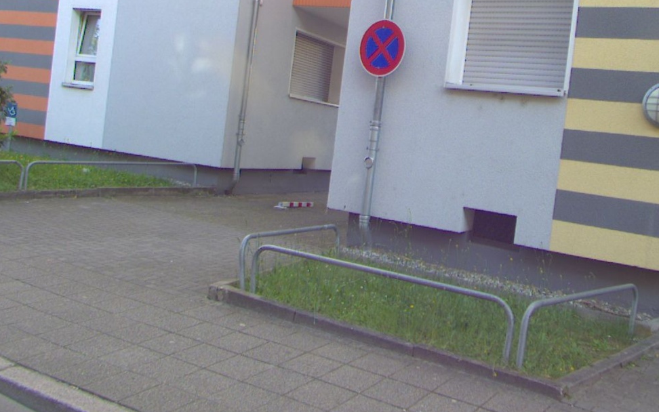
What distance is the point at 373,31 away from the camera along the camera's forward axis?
7065mm

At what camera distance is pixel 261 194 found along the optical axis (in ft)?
44.0

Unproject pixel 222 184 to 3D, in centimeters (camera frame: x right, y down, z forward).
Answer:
(-191, -39, 1239)

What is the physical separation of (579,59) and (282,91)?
315 inches

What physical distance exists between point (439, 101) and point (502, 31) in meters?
0.96

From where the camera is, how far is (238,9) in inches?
464

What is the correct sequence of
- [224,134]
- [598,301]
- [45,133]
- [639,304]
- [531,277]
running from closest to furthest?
1. [639,304]
2. [598,301]
3. [531,277]
4. [224,134]
5. [45,133]

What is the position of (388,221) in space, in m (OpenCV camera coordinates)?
(0.67, 0.17, 7.41)

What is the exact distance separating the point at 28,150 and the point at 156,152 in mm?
3739

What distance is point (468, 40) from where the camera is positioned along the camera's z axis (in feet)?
22.8

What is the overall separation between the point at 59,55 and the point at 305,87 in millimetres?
5033

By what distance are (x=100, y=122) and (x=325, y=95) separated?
483 centimetres

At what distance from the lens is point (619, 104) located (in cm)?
577

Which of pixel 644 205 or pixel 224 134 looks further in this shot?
pixel 224 134

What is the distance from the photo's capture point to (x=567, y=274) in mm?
6265

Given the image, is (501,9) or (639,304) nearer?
(639,304)

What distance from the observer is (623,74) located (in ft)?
18.9

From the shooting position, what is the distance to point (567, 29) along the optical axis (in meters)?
6.32

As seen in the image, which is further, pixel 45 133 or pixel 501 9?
pixel 45 133

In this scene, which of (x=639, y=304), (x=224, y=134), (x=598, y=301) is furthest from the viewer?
(x=224, y=134)

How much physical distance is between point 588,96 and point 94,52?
36.0 ft

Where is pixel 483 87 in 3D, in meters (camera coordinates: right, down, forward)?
(1.63, -1.20, 6.86)

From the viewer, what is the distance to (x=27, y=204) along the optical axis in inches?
371
